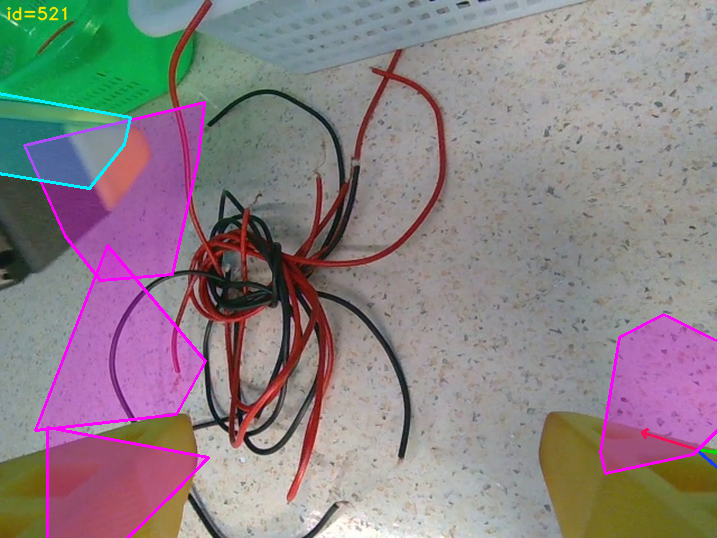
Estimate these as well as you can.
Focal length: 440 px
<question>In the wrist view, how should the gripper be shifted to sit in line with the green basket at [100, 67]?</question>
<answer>left: 7.7 inches, then up: 2.6 inches</answer>
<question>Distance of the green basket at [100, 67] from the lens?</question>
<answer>roughly 12.7 inches</answer>
